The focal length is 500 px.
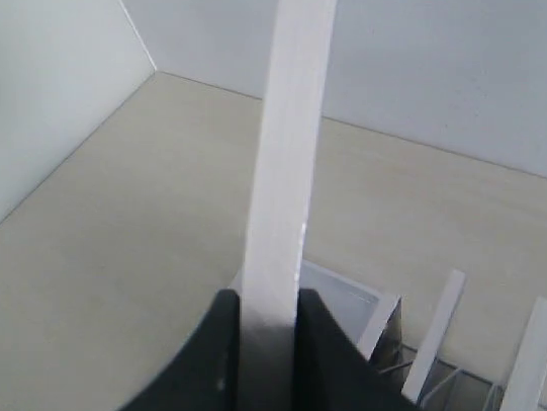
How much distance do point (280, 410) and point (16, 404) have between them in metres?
0.662

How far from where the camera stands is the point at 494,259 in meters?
0.591

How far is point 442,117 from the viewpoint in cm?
65.6

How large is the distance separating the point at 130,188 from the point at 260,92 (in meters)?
0.273

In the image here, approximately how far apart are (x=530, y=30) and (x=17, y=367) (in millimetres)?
725

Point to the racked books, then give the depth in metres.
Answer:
(437, 329), 0.345 metres

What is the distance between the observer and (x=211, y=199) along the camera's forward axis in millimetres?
760

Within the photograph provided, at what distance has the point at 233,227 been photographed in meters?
0.717

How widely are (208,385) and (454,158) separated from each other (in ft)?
2.212

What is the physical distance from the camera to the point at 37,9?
2.555ft

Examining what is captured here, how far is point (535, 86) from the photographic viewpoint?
54.2cm

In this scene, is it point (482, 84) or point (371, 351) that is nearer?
point (371, 351)

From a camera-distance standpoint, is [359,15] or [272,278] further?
[359,15]

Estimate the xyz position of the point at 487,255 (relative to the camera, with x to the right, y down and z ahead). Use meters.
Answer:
(0.252, 0.059, 0.595)

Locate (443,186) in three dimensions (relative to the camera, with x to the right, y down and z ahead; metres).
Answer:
(0.226, -0.025, 0.669)

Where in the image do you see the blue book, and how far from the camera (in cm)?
(292, 122), 9.7 cm

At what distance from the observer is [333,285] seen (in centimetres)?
61.9

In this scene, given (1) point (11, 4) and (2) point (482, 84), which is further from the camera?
(1) point (11, 4)

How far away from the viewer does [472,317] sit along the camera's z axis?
21.95 inches
